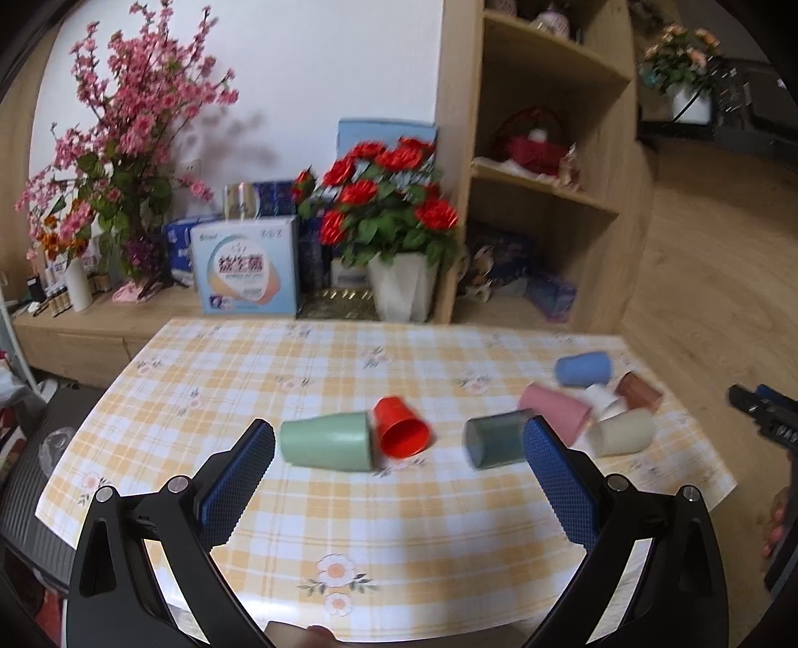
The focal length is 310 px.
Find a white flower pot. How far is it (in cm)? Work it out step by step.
Position in the image: (403, 286)
Opposite edges: (372, 287), (434, 287)
Apparent size = 434 - 372 = 62 px
Real size: about 14.0 cm
Depth = focal length * real size / apparent size = 310 * 14.0 / 62 = 70.0 cm
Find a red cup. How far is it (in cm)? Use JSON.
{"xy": [403, 432], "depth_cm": 39.6}
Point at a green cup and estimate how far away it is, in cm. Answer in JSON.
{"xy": [336, 441], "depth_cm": 31.8}
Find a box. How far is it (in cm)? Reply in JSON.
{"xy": [245, 261], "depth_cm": 67.2}
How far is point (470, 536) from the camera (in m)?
0.28
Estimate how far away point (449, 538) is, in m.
0.28
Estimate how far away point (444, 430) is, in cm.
42.3
